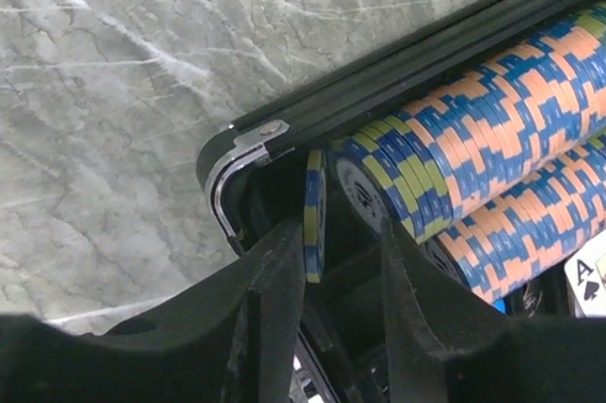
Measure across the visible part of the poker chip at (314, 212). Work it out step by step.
Real size ≈ 3.7 cm
Edges: (311, 281), (317, 149)
Apparent size = √((317 − 311)² + (281 − 149)²) = 132 px
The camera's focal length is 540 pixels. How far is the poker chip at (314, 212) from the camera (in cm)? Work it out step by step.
Depth = focal length × real size ÷ apparent size = 540 × 3.7 ÷ 132 = 15.1 cm
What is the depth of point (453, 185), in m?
0.148
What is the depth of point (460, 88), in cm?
15.5
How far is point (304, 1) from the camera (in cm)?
16.0
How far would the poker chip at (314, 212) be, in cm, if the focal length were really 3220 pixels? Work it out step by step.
Depth = focal length × real size ÷ apparent size = 3220 × 3.7 ÷ 132 = 90.3 cm
